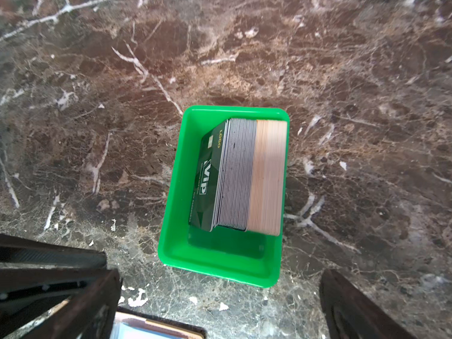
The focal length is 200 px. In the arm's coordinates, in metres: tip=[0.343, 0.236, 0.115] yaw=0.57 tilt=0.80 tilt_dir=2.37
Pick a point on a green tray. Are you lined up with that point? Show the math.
Green tray: pixel (227, 253)
Spot straight below the gripper: (238, 258)
Offset right in the picture: about -0.012 m
Offset up in the picture: about 0.004 m
Picture right, in the arm's axes = (cos(yaw), sin(yaw)) = (cos(0.57), sin(0.57)) = (0.842, 0.540)
Picture up, in the arm's axes = (-sin(yaw), cos(yaw)) = (-0.540, 0.842)
Move = offset right * picture right + offset up * picture up = -0.012 * (0.842, 0.540) + 0.004 * (-0.540, 0.842) = (-0.012, -0.003) m
New position = tip + move = (0.343, 0.236) + (-0.012, -0.003) = (0.331, 0.233) m
Length of the move = sqrt((-0.012)^2 + (-0.003)^2) = 0.012 m
Lined up (within 0.02 m)? 0.012 < 0.02, so yes
